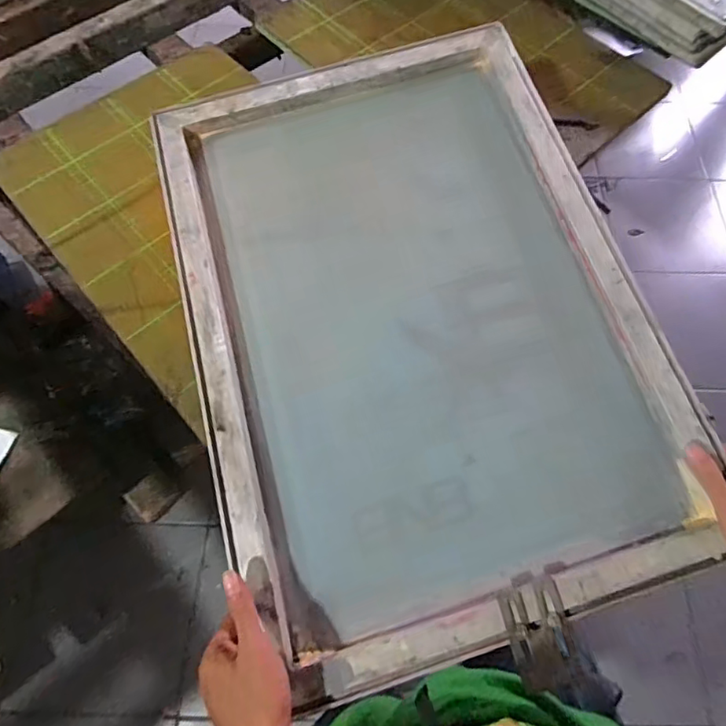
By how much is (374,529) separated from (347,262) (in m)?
0.295

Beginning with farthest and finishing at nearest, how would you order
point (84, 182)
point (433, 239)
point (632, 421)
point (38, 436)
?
point (38, 436) → point (84, 182) → point (433, 239) → point (632, 421)

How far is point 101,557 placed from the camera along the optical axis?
4.898 ft

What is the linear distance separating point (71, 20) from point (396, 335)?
881 millimetres

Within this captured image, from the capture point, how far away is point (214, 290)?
0.615 meters

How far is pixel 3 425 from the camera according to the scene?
1408 millimetres

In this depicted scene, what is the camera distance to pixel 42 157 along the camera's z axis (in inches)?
32.52

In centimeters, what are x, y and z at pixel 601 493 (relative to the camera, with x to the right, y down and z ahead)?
(23.6, 12.7, 55.1)

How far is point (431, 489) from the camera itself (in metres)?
0.575

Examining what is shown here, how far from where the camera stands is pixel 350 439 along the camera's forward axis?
1.940ft

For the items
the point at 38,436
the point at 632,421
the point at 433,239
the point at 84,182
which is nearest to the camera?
the point at 632,421

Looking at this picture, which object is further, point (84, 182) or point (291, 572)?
point (84, 182)

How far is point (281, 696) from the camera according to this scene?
46.3cm

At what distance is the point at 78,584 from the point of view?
1.457 metres

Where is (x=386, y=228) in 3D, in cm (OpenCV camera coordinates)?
(2.9, -16.3, 65.4)

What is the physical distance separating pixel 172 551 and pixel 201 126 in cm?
124.5

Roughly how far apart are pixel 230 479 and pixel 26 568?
112.2 cm

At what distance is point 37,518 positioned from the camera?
139.9 centimetres

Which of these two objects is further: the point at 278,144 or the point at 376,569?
the point at 278,144

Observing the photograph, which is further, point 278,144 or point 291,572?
point 278,144

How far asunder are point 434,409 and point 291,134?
1.296 ft

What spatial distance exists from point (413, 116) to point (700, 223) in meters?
1.719

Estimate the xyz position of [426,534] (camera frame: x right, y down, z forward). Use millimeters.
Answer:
(63, 165, 559)
